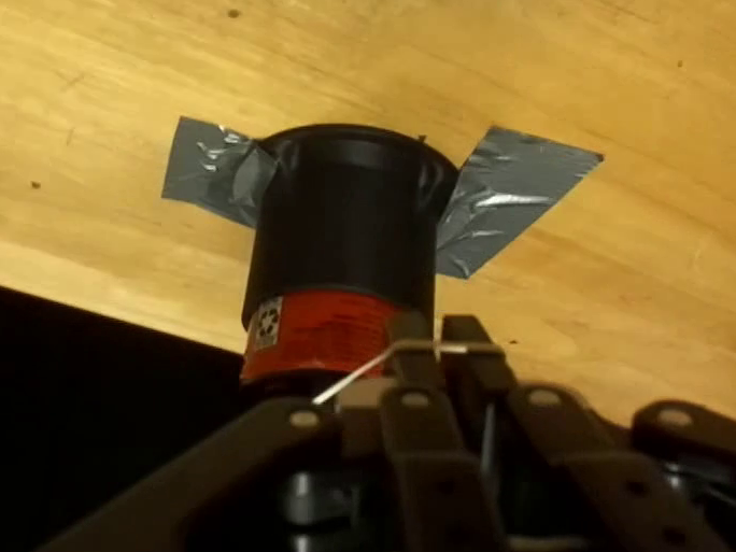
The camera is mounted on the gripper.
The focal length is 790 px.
Prompt: Camera distance of the spot at pixel column 644, row 50?
A: 10.6 inches
B: 22.6 inches
Response: A

Prompt: camera distance: the spot at pixel column 657, row 369 less than the spot at pixel column 557, row 231?
A: No
B: Yes
Response: A

Prompt: The spot at pixel column 423, row 137 — depth?
A: 12.7 inches
B: 8.8 inches
Response: A

